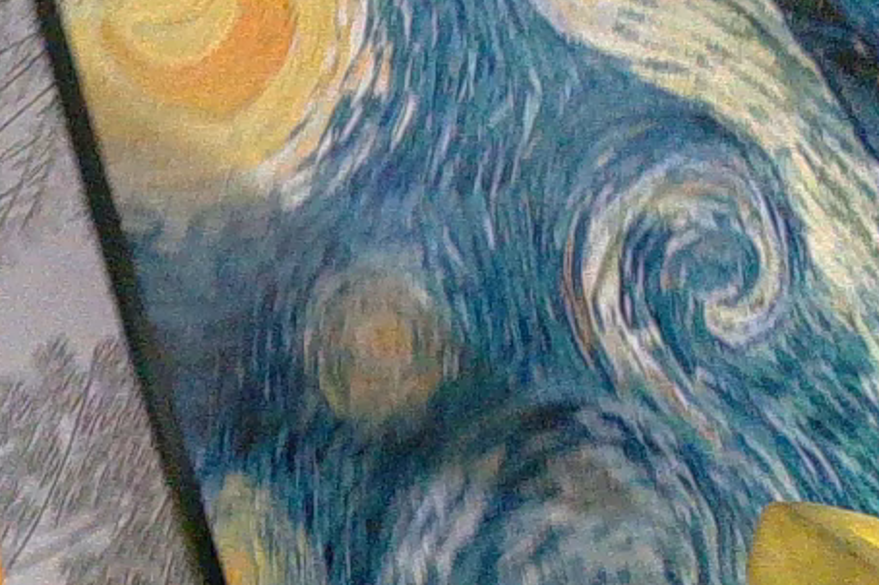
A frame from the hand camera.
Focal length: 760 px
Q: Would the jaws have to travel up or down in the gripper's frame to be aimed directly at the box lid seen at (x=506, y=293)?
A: up
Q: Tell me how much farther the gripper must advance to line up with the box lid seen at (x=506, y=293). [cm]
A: 2.1
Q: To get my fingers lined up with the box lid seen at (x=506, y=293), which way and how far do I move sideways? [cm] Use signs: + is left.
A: -1.8
